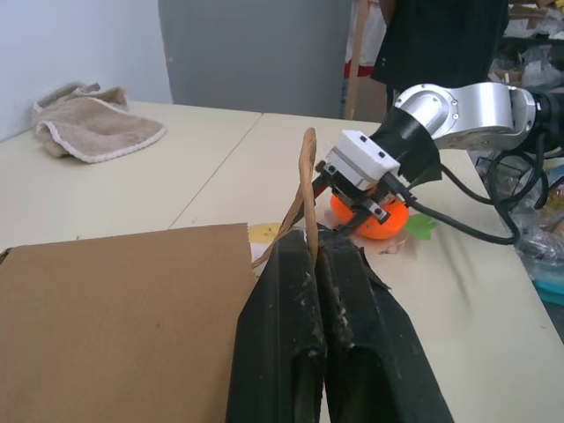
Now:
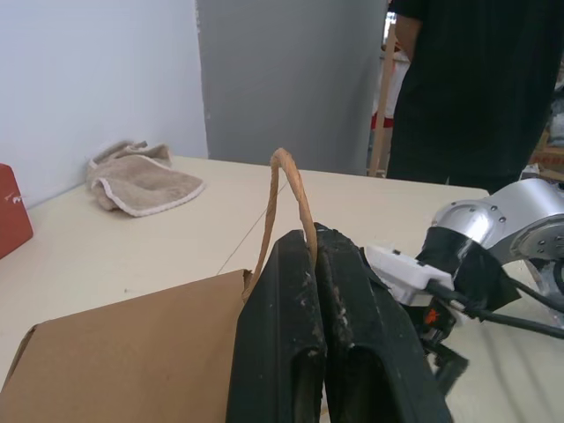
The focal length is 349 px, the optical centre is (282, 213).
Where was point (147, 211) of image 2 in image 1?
[102, 156]
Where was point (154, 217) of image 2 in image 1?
[110, 163]
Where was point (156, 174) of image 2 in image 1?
[110, 118]
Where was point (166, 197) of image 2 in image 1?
[123, 142]
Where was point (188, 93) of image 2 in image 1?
[144, 31]
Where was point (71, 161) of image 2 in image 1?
[11, 104]
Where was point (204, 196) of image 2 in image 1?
[165, 141]
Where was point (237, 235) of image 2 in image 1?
[200, 179]
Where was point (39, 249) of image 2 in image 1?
out of view
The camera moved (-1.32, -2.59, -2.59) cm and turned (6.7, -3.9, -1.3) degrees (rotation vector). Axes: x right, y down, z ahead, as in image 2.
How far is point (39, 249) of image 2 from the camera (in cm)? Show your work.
In image 1: out of view, so can't triangulate
Estimated depth ≈ 48.8 cm
